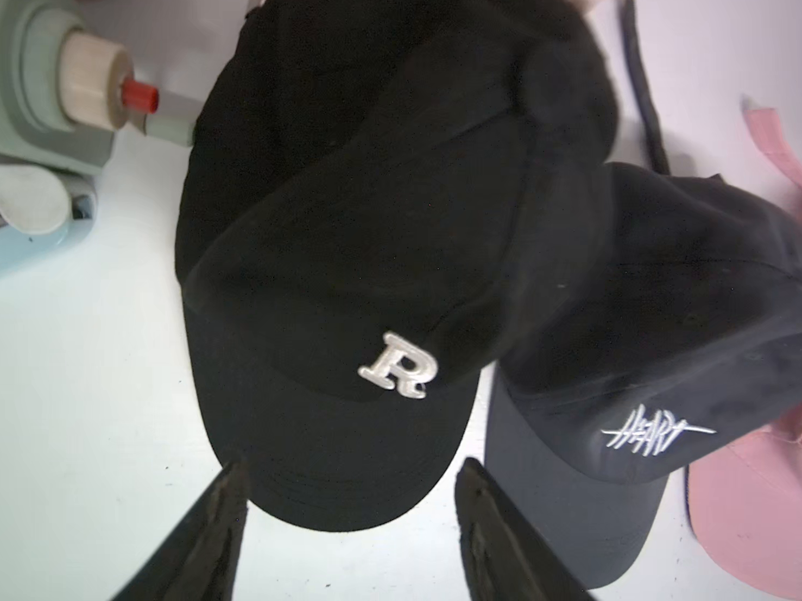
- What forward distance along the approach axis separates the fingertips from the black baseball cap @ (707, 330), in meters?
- 0.073 m
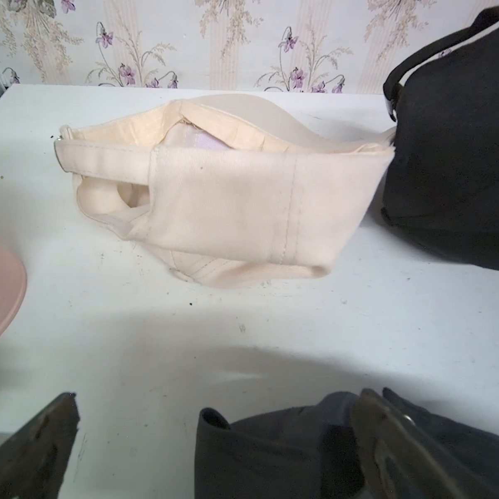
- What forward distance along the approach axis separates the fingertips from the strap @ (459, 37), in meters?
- 0.144 m
